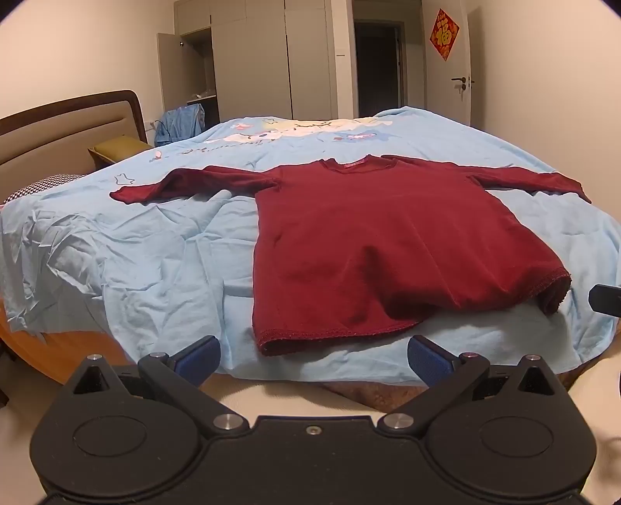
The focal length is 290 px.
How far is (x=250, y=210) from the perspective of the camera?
1.360 ft

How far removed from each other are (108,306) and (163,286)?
0.216 feet

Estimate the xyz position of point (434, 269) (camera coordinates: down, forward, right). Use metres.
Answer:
(0.002, 0.271, 0.119)

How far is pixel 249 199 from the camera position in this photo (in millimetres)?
458

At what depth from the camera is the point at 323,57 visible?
7.918ft

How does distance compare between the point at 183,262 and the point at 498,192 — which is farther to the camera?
the point at 498,192

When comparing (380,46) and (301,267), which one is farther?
(380,46)

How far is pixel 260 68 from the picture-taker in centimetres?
248.4

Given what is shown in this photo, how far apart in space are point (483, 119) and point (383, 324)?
286.9 centimetres

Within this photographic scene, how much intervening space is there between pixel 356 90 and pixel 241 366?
3.176 metres

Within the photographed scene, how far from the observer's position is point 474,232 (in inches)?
12.63

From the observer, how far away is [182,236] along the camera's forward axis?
1.118 feet

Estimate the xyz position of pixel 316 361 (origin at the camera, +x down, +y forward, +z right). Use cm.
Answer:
(7.5, 22.7, 0.3)

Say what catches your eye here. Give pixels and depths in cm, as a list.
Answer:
- wrinkled light blue sheet [128,256]: 32.4 cm
- gold Chinese character [445,33]: 179.2 cm

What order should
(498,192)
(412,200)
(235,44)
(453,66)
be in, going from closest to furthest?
(412,200)
(498,192)
(453,66)
(235,44)

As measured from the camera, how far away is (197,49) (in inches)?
104.02

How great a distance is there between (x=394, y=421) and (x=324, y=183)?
1.481 feet

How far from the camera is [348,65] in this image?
2456 millimetres
